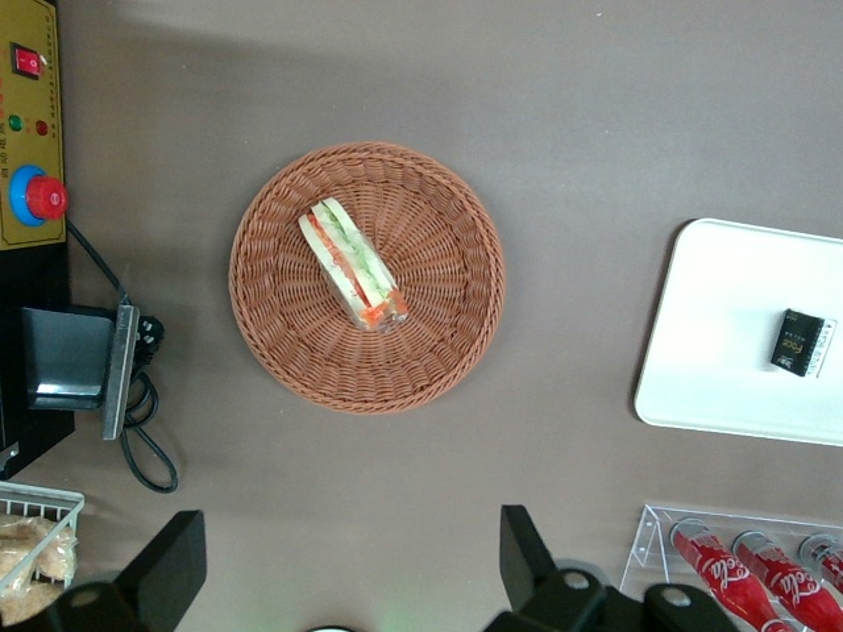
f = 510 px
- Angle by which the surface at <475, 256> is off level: 59°
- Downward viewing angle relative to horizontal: 76°
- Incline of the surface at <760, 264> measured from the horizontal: 0°
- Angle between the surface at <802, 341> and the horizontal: 85°
